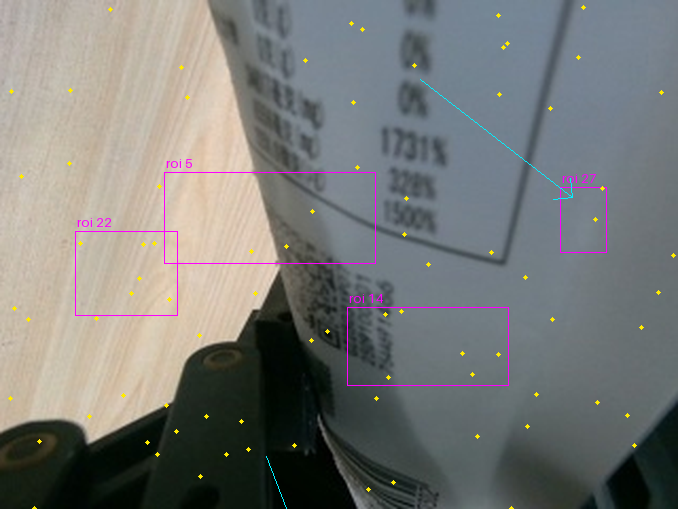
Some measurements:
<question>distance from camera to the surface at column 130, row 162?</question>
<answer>Around 201 mm</answer>
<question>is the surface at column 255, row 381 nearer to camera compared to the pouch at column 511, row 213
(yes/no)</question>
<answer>No</answer>
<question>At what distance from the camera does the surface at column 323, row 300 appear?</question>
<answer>Around 65 mm</answer>
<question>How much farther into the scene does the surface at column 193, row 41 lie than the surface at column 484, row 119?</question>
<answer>Around 159 mm</answer>
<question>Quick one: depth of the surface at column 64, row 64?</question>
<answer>Around 160 mm</answer>
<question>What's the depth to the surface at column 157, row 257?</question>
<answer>Around 246 mm</answer>
